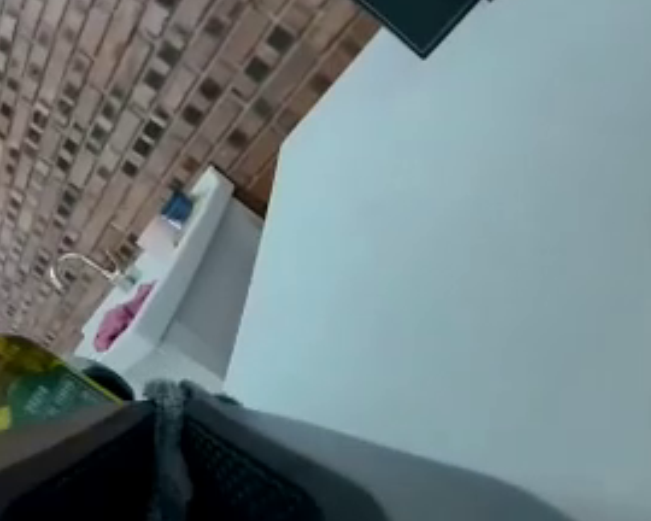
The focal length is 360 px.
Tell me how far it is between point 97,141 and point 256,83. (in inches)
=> about 17.4 inches
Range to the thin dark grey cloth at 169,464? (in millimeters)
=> about 98 millimeters
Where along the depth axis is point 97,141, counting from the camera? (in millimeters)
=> about 762 millimeters
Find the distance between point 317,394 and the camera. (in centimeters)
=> about 20.2 centimeters
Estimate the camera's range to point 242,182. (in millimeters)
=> about 843 millimeters
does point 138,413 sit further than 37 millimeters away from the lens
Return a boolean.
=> true
